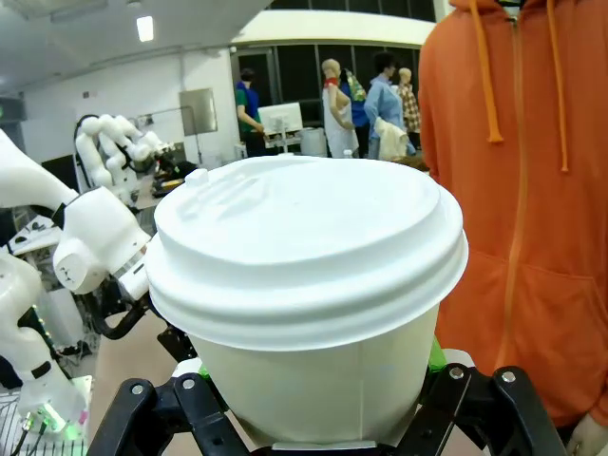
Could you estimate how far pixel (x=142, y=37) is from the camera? 3.90 meters
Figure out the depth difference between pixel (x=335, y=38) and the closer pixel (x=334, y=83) 2.95 meters
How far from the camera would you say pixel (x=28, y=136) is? 4.60 meters
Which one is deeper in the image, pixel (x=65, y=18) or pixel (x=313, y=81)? pixel (x=313, y=81)
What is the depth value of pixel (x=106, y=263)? 0.46 meters
